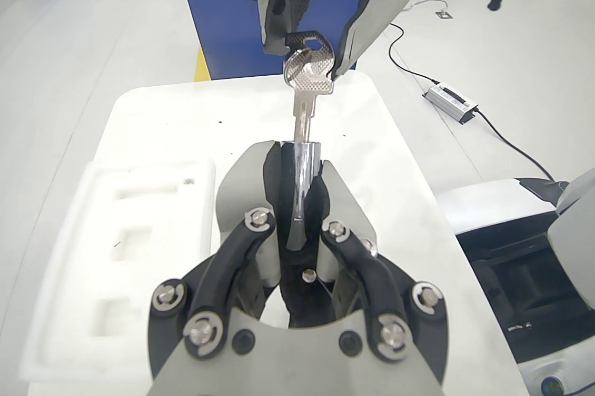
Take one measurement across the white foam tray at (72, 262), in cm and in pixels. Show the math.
Actual size ≈ 28.7 cm
Edge pixels: (86, 381), (160, 165)
Apparent size = √((160 - 86)² + (381 - 165)²) = 228 px
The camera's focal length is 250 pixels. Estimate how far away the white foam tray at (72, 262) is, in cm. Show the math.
Distance from the camera = focal length · actual size / apparent size = 250 · 28.7 / 228 = 31.5 cm
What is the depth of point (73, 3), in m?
2.193
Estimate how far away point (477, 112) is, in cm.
146.7
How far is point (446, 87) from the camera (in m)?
1.498
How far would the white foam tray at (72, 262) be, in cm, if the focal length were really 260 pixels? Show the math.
Distance from the camera = focal length · actual size / apparent size = 260 · 28.7 / 228 = 32.7 cm
